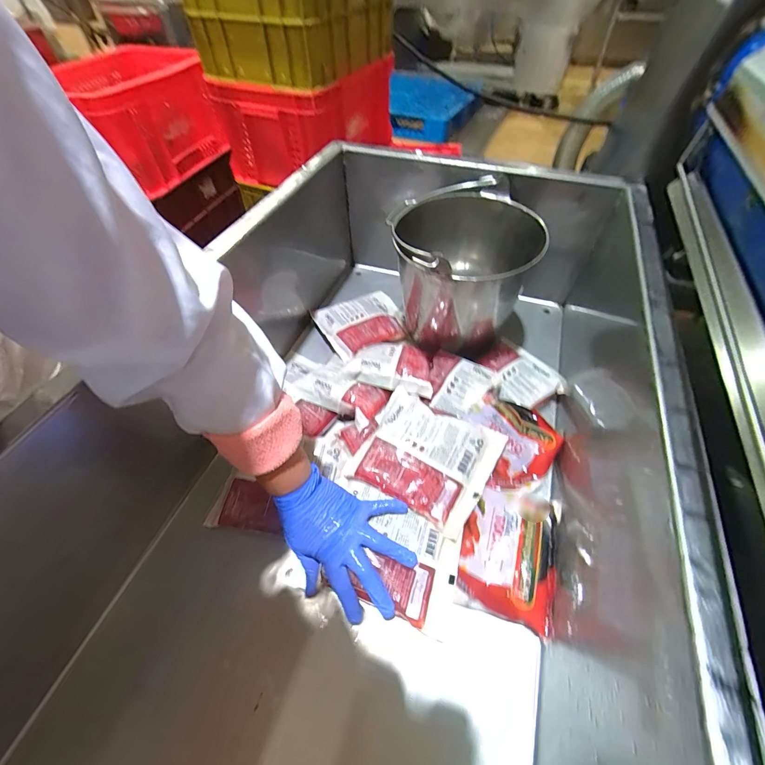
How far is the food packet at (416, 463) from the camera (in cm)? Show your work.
Edges: (375, 431), (483, 491)
True span: about 16.4 cm
Span in the image = sqrt((483 - 375)^2 + (491 - 431)^2) = 124 px
Focal length: about 350 px
Distance from the camera = focal length * true span / span in the image = 350 * 16.4 / 124 = 46.3 cm
